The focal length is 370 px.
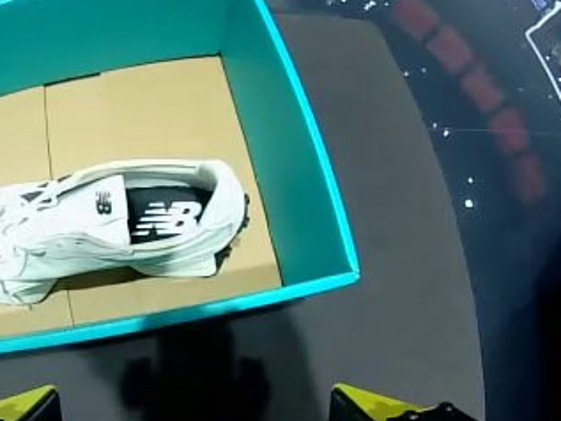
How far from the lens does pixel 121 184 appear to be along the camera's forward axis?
0.25 m

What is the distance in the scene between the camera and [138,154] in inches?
14.31

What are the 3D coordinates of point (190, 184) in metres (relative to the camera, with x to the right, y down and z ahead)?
(-0.076, -0.023, 0.313)

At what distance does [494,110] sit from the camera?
619mm

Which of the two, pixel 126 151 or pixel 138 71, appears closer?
pixel 126 151

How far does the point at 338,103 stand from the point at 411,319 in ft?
0.93

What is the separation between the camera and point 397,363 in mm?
401

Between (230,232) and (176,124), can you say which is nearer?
(230,232)

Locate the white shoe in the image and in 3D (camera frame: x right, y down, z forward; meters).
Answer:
(91, 234), at (-0.120, 0.013, 0.218)

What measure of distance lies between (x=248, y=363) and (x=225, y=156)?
21.4cm

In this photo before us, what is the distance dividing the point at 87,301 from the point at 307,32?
45.4cm

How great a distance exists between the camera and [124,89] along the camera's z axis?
0.38 meters

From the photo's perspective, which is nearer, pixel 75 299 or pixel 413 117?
pixel 75 299

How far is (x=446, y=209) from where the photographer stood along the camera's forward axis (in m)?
0.49

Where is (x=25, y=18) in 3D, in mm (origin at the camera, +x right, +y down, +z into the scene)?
(-220, -191, 258)

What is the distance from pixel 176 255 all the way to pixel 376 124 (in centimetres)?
34.0

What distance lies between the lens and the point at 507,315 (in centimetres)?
49.3

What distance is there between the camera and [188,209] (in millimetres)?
316
